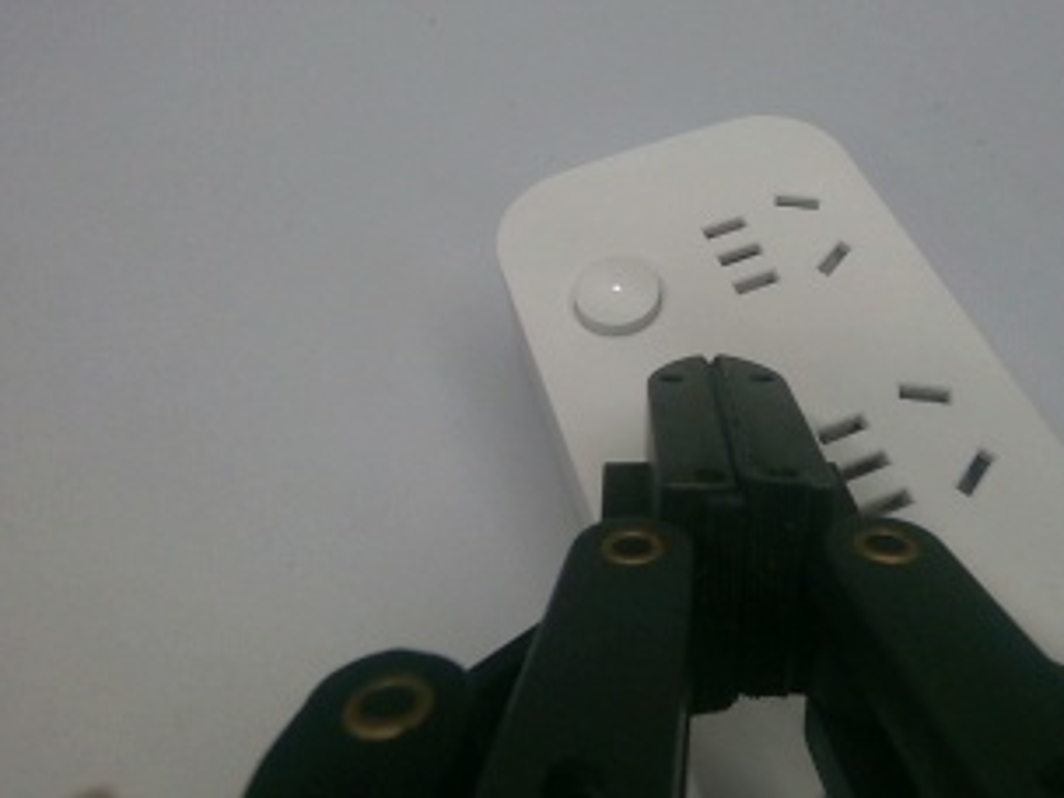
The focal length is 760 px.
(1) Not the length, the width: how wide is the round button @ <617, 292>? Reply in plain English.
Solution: About 15 millimetres.
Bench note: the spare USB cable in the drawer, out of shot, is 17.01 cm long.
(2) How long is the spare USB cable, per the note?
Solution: The spare USB cable is 17.01 cm long.
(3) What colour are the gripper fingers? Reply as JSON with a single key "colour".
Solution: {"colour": "black"}
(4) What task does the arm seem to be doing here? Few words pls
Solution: Possibly pressing a power strip's button
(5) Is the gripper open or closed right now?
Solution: The gripper is closed.
